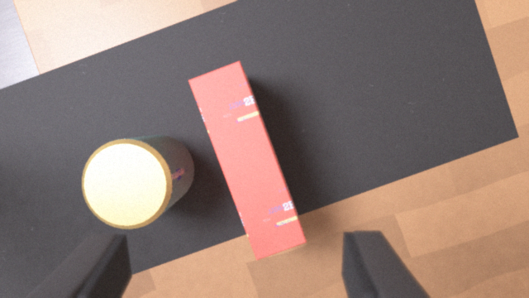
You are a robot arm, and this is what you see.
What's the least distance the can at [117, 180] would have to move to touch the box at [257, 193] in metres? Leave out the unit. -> 0.041
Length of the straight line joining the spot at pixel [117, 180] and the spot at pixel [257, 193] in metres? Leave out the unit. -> 0.113
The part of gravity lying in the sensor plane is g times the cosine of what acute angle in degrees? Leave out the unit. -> 86
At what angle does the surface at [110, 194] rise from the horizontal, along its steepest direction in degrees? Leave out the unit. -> 0
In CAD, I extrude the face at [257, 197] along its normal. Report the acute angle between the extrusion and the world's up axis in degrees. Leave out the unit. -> 0
